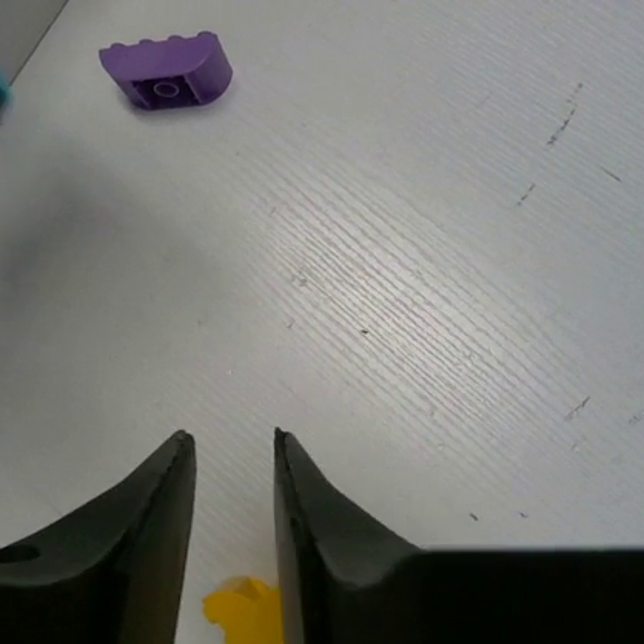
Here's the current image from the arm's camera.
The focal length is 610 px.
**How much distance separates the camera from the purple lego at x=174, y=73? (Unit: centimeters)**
approximately 29.9 centimeters

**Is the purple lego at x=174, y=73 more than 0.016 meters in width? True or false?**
true

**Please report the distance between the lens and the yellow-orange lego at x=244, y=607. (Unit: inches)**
approximately 10.6 inches

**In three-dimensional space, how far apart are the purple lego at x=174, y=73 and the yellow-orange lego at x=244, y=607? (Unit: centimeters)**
approximately 25.9 centimeters

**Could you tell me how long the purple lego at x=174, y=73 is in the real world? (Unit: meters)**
approximately 0.059 meters

